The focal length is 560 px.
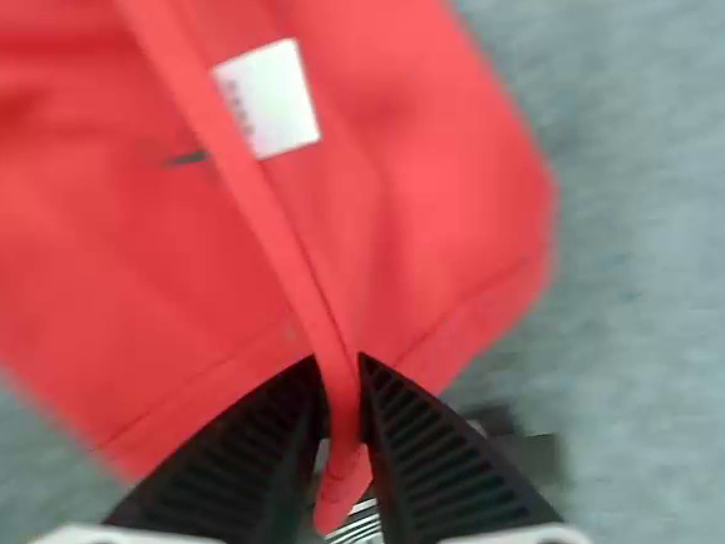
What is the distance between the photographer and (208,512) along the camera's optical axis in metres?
0.083

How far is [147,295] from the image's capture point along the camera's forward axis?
7.10 inches

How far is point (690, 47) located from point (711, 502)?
248 millimetres

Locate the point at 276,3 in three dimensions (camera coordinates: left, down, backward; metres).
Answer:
(0.025, -0.077, -0.164)

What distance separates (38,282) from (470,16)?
0.519 feet

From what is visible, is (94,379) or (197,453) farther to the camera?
(94,379)

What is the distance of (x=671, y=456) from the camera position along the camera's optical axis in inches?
11.29

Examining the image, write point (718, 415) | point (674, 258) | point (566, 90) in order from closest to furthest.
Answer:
point (566, 90)
point (674, 258)
point (718, 415)

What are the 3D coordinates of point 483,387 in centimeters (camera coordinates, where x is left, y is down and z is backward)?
(-5.1, 4.9, -23.6)

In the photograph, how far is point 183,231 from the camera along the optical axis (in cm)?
17.8

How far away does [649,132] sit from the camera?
0.222m

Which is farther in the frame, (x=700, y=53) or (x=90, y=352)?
(x=700, y=53)

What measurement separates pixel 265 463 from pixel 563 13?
0.181 meters

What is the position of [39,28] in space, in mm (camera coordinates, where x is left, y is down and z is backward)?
(85, -65, -153)

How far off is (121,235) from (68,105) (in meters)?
0.039

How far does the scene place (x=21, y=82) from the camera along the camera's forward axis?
0.514ft

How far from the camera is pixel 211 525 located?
81 millimetres

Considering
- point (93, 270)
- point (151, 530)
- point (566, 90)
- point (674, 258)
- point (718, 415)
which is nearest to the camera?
point (151, 530)

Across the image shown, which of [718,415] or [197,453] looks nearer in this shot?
[197,453]

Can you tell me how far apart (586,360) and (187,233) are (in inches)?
6.98

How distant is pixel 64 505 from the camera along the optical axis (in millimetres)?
201

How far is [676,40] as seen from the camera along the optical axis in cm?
21.2

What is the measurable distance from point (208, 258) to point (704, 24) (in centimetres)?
20.5
